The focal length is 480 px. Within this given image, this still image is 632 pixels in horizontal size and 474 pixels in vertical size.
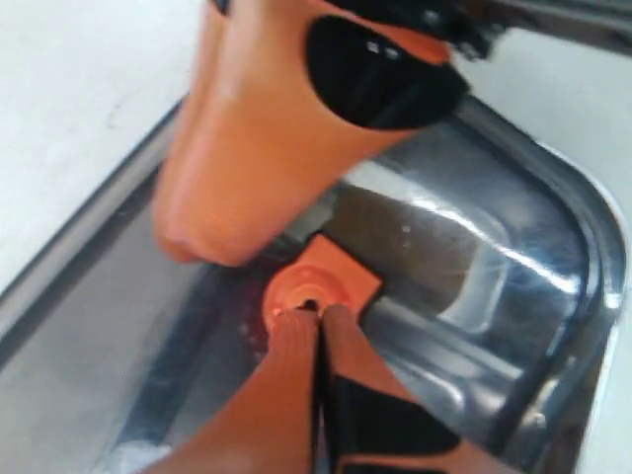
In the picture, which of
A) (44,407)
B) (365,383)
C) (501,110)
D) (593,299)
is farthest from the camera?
(501,110)

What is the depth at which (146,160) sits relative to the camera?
0.225m

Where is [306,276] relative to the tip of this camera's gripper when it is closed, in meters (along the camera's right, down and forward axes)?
(-0.005, -0.006, 0.079)

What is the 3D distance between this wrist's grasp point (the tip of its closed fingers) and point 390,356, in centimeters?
10.7

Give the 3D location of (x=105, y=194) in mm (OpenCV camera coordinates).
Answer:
(-93, -9, 218)

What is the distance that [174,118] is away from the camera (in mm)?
231

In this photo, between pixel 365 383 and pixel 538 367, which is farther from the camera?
pixel 538 367

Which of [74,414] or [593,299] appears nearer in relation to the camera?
[74,414]

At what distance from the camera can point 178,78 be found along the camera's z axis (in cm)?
23.5

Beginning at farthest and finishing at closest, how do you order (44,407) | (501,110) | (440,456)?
1. (501,110)
2. (44,407)
3. (440,456)

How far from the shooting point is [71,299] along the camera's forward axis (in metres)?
0.207

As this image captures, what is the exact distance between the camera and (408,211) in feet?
0.765

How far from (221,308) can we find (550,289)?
15.5 centimetres

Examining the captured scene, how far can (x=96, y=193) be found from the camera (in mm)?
217

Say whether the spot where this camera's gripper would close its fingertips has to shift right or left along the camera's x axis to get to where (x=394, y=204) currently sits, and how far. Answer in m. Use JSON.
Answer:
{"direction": "right", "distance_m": 0.037}

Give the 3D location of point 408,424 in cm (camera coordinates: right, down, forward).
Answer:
(1.3, 3.0, 6.9)

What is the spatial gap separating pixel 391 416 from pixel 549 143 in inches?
9.79

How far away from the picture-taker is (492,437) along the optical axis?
21.6 cm

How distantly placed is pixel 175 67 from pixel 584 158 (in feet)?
0.749

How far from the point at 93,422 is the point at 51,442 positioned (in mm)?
17

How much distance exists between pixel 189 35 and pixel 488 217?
0.563ft

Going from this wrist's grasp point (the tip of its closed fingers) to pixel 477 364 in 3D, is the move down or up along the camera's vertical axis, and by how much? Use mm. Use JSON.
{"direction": "down", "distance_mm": 37}

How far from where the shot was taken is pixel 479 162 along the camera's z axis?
0.759 ft

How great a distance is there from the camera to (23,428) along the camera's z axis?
195mm

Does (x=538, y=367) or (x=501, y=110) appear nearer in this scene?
(x=538, y=367)

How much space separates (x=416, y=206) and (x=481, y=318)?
6.0cm

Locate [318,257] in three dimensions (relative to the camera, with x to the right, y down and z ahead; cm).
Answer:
(0.2, 1.8, 20.3)
